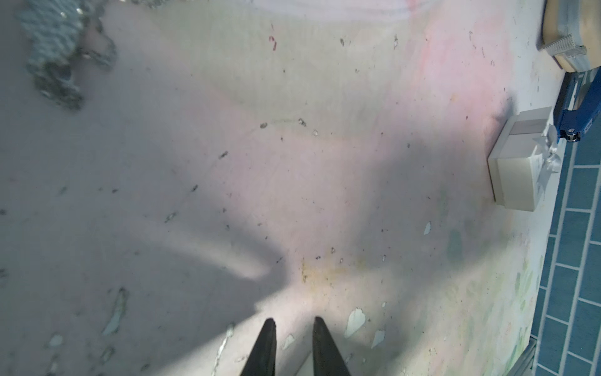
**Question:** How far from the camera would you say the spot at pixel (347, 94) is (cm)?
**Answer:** 11.6

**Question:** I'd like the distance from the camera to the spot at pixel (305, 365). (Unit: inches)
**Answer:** 4.9

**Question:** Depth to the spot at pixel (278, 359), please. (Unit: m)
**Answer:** 0.113

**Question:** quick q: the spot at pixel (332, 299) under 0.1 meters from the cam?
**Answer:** No

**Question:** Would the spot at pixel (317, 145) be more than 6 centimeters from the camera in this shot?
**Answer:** Yes

